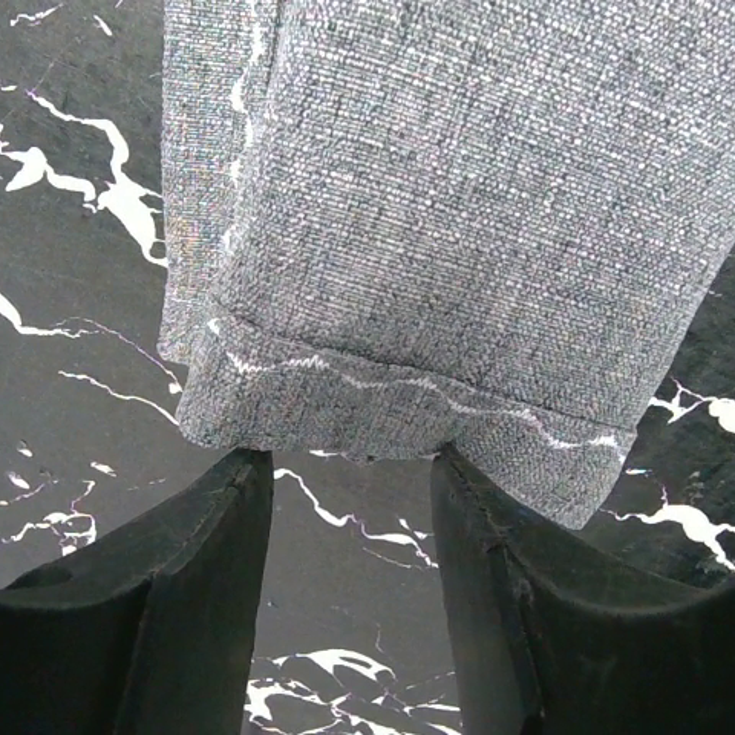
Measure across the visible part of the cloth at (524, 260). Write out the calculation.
Actual span ≈ 12.1 cm
Edge pixels: (168, 255), (720, 263)
Span in pixels = √((720 − 168)² + (263 − 255)²) = 552 px
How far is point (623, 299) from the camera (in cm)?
12.6
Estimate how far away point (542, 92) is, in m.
0.109
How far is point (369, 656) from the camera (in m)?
0.216
